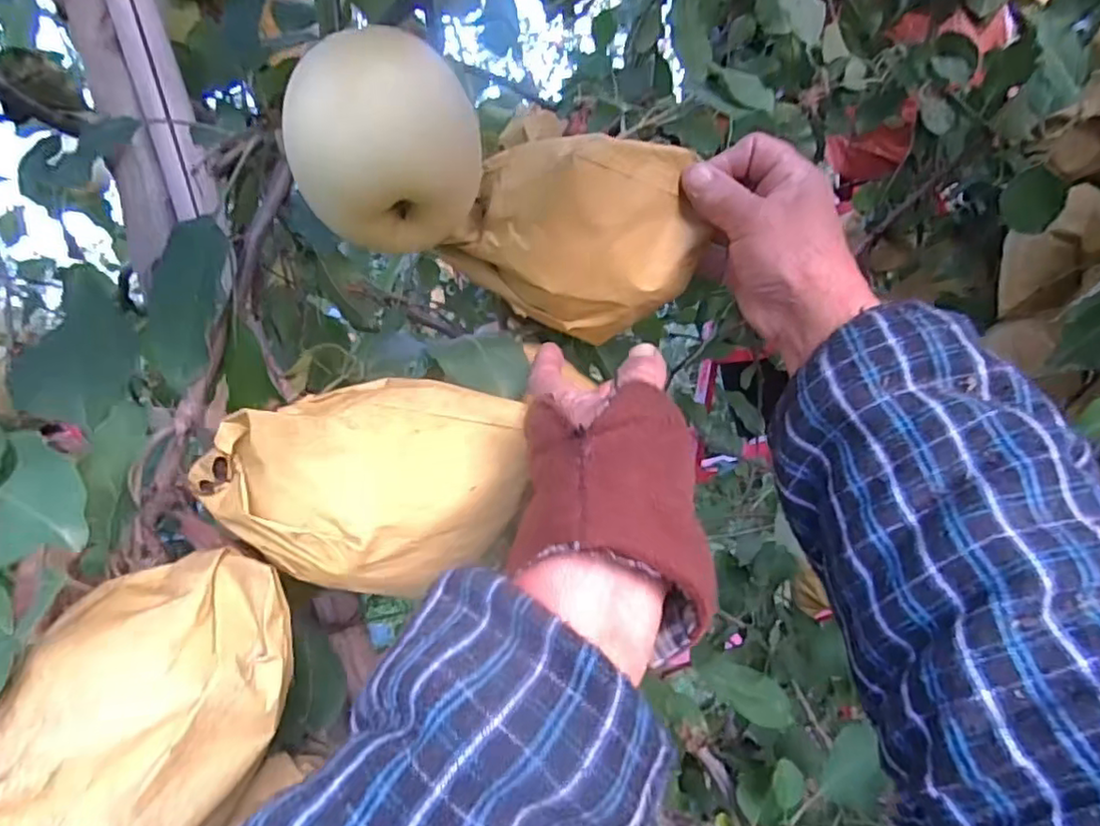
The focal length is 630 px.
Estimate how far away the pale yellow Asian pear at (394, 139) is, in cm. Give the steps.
Edges: (381, 25), (383, 253)
Physical span: about 9.7 cm
Span in pixels = sqrt((383 - 381)^2 + (253 - 25)^2) = 228 px
Distance from the camera = focal length * physical span / span in pixels = 630 * 9.7 / 228 = 26.8 cm
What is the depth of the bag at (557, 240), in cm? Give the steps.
Edges: (439, 247), (702, 245)
Physical span: about 13.1 cm
Span in pixels = sqrt((702 - 439)^2 + (247 - 245)^2) = 263 px
Distance from the camera = focal length * physical span / span in pixels = 630 * 13.1 / 263 = 31.4 cm
